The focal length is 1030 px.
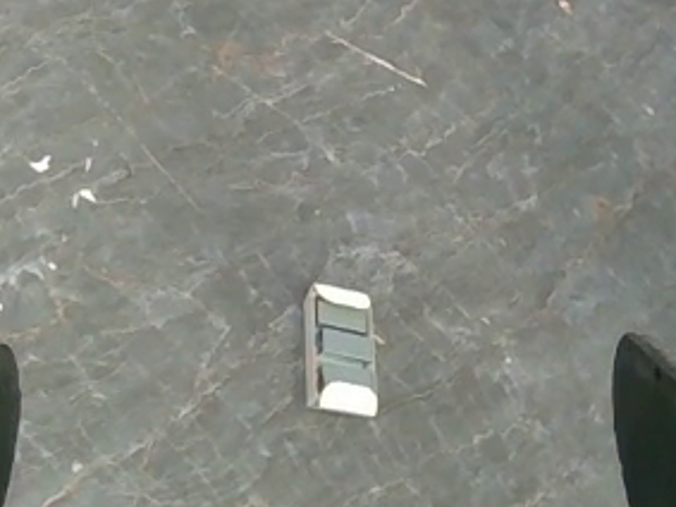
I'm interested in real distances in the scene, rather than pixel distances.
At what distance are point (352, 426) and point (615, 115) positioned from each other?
0.343m

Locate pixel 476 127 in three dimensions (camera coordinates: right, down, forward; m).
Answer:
(0.085, -0.077, 0.634)

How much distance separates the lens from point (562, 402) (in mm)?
560

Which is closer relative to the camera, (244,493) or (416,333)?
(244,493)

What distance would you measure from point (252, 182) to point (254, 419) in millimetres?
127

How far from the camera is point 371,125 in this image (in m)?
0.589

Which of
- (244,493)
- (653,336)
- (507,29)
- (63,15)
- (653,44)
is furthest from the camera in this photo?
(653,44)

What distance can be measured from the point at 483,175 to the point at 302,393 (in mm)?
203

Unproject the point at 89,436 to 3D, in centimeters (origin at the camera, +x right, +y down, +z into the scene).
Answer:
(-10.1, 7.4, 42.1)

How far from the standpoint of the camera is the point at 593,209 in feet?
2.143

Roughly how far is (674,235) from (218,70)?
0.326m

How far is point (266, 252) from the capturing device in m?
0.509

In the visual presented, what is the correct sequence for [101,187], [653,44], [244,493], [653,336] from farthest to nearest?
[653,44], [653,336], [101,187], [244,493]

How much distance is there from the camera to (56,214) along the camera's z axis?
462 mm

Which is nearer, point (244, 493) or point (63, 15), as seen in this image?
point (244, 493)

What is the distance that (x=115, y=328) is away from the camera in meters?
0.449

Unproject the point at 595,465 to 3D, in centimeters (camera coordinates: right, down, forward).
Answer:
(13.6, 11.2, 55.0)

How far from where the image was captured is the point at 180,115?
524 mm

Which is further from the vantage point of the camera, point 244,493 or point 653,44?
point 653,44

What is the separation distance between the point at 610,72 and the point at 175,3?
336 mm

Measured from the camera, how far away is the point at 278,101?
0.563 m

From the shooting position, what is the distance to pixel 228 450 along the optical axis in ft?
1.469

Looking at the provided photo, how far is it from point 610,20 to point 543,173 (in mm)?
196
